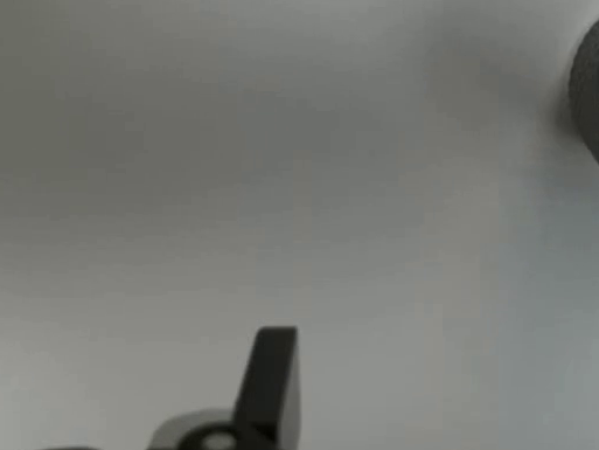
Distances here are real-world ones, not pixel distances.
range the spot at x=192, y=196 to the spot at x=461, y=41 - 11.3cm.
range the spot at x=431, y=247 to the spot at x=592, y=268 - 6.6cm.
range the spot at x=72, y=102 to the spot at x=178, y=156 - 4.0cm.
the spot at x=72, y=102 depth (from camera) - 31.0cm.
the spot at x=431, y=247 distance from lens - 32.8cm.
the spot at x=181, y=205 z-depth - 32.3cm.
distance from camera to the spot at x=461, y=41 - 30.1cm.
